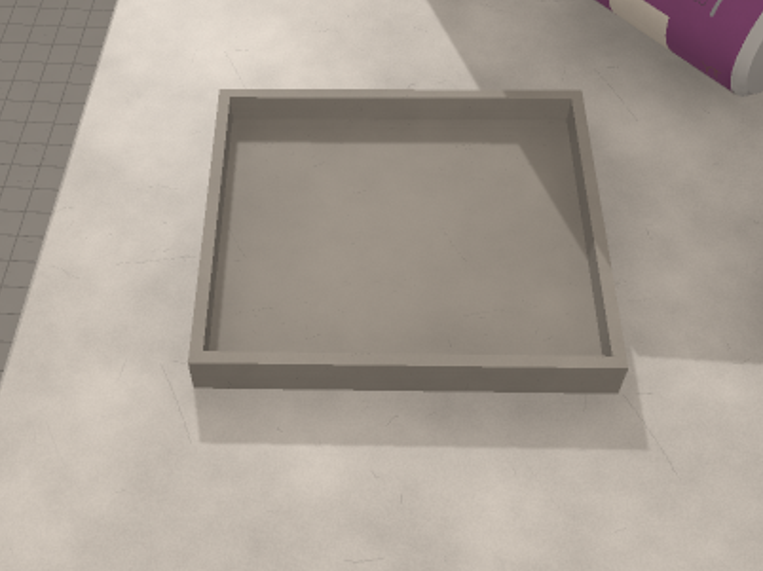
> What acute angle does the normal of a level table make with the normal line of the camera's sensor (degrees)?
Approx. 35°.
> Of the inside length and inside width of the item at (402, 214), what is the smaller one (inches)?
Approx. 5.1 inches.
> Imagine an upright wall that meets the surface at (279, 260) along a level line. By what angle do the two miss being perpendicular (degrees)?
Approx. 0°.
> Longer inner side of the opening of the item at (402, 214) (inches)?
Approx. 5.8 inches.
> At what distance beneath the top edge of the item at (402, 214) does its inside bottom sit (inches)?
Approx. 0.5 inches.
